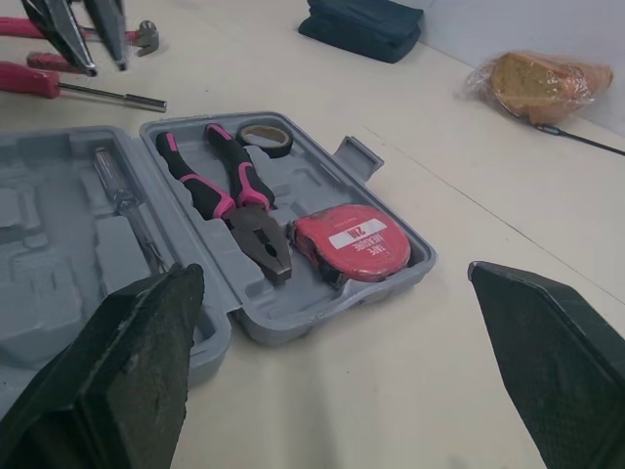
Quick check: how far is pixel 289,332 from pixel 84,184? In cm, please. about 14.8 centimeters
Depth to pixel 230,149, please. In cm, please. about 26.8 centimeters
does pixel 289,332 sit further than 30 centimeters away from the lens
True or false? false
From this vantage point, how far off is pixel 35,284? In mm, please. about 166 millimeters
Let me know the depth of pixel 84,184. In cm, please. about 22.1 centimeters
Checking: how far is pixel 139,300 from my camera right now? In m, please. about 0.071 meters
